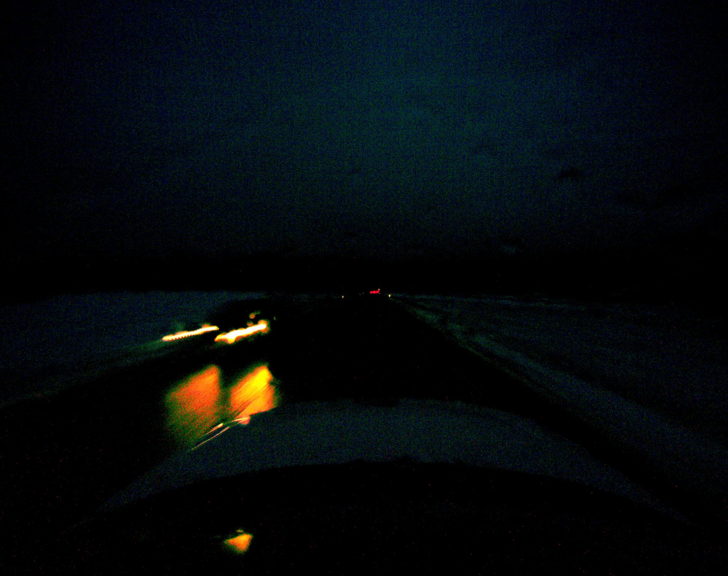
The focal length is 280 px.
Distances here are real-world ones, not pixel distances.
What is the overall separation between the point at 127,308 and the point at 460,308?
3262cm

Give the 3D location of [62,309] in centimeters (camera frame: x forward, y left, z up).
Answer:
(2089, 2132, -148)

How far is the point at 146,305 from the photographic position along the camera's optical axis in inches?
1028

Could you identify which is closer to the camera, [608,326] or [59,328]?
[59,328]

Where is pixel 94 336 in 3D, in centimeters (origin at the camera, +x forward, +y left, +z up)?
(1054, 967, -171)

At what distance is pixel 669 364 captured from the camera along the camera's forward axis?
27.9 ft

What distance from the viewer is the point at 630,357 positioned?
9458 millimetres

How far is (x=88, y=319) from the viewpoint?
49.1 feet

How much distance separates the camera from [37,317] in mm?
15396

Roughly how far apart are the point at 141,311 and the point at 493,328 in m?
22.8

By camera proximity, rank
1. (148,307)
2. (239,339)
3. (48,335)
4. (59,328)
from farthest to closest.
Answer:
(148,307) > (59,328) > (48,335) > (239,339)

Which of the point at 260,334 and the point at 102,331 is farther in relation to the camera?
the point at 102,331

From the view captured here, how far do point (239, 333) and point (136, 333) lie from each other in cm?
674

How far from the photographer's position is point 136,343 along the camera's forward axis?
416 inches

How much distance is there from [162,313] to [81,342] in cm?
970

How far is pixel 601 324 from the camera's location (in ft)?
70.0

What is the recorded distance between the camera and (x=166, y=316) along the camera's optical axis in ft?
53.7

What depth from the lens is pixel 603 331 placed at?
17462 mm

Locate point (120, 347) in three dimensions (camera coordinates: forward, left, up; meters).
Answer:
(9.95, 8.27, -2.00)

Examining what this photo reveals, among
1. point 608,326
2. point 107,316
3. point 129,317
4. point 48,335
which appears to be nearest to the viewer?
point 48,335

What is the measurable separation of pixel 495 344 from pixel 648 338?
13147 millimetres

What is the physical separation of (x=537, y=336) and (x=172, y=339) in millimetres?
15815

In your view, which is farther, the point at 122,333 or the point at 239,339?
the point at 122,333
